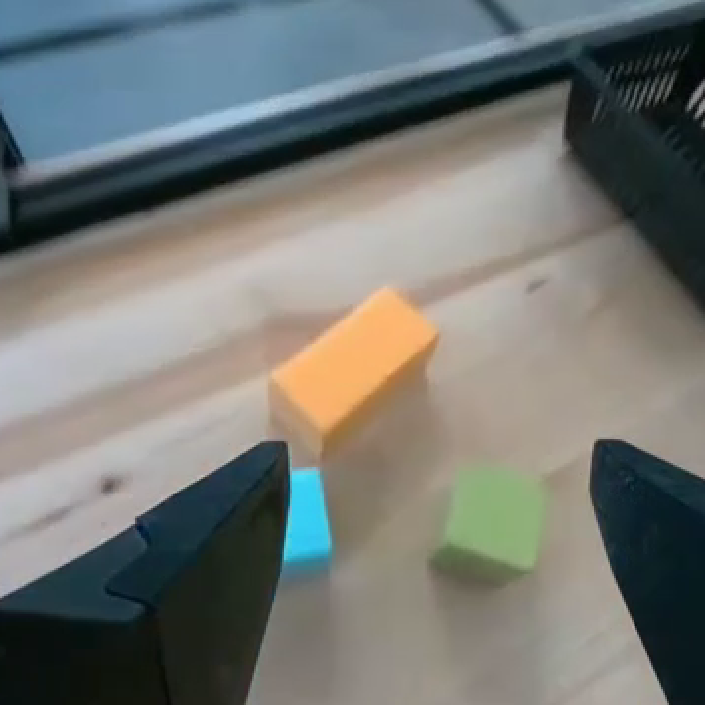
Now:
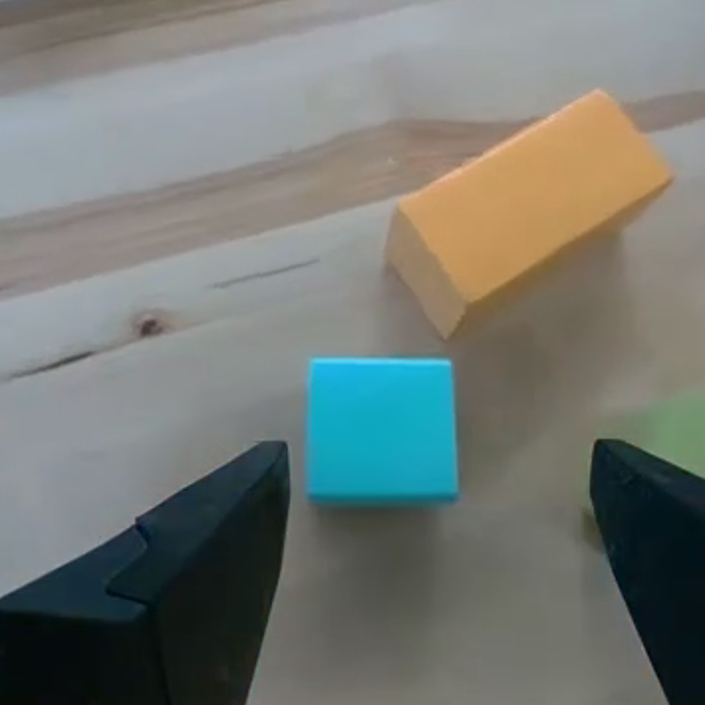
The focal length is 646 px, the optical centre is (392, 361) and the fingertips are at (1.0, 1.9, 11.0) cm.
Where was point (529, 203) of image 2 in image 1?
[352, 363]
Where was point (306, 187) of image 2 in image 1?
[207, 374]
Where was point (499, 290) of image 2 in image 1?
[344, 419]
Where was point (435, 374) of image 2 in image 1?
[308, 477]
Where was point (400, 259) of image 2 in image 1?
[278, 412]
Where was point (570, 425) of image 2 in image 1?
[411, 502]
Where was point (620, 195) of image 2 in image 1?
[408, 350]
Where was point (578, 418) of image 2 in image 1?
[415, 496]
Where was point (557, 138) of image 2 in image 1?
[364, 319]
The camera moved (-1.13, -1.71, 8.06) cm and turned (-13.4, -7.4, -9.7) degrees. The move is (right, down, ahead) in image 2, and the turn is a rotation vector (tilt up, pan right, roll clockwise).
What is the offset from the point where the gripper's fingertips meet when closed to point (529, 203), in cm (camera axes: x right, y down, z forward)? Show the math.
Same point in image 1: (352, 363)
Lens distortion: small
Corrected for the turn = (352, 363) rotated by (13.4, 7.4, 9.7) degrees = (449, 210)
Parallax in x = 449 - 529 = -80 px
Pixels from centre = 449 - 392 = 57 px
Depth = (focal length * move right - pixels from centre * move ahead) / parallax = (646 * (-1.13) - 57 * 8.06) / (-80) = (-729.98 - 459.42) / (-80) = -1189.4 / (-80) = 14.9 cm
Right of the camera = (x - centre x) * depth / focal length = (529 - 392) * 14.9 / 646 = 3.2 cm
Down from the camera = (y - centre y) * depth / focal length = (203 - 361) * 14.9 / 646 = -3.6 cm
Offset = (right, down, depth) - fingertips = (3.2, -3.6, 14.9) - (1.0, 1.9, 11.0) = (2.2, -5.5, 3.9) cm
Between the fingers? no
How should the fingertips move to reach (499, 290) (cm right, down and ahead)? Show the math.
Same point in image 1: (344, 419)
Lens distortion: small
Corrected for the turn = (344, 419) rotated by (13.4, 7.4, 9.7) degrees = (431, 266)
Parallax in x = 431 - 499 = -68 px
Pixels from centre = 431 - 392 = 39 px
Depth = (focal length * move right - pixels from centre * move ahead) / parallax = (646 * (-1.13) - 39 * 8.06) / (-68) = (-729.98 - 314.34) / (-68) = -1044.32 / (-68) = 15.4 cm
Right of the camera = (x - centre x) * depth / focal length = (499 - 392) * 15.4 / 646 = 2.6 cm
Down from the camera = (y - centre y) * depth / focal length = (290 - 361) * 15.4 / 646 = -1.7 cm
Offset = (right, down, depth) - fingertips = (2.6, -1.7, 15.4) - (1.0, 1.9, 11.0) = (1.6, -3.6, 4.4) cm
Between the fingers? no
